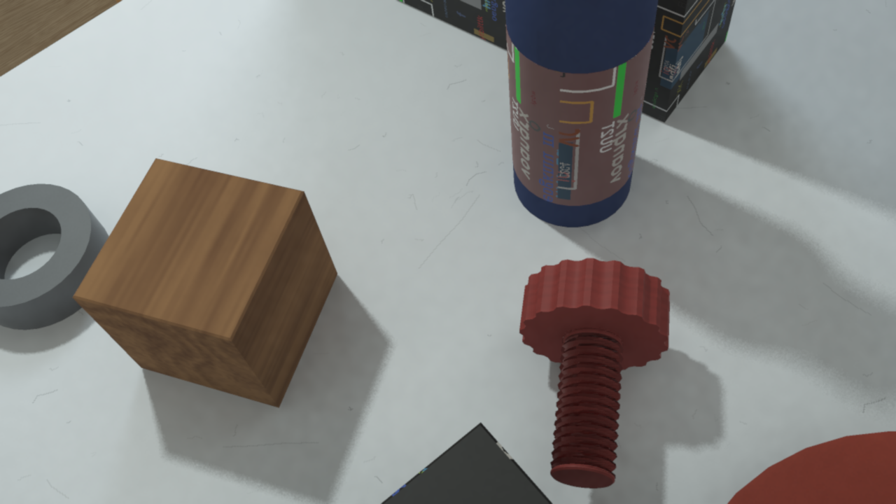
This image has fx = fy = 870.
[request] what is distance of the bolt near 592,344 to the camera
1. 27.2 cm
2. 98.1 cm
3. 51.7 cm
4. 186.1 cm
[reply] 1.
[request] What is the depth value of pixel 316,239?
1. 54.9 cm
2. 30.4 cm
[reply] 2.
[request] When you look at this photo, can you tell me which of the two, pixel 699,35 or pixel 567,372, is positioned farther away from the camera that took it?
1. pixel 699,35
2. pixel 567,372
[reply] 1.
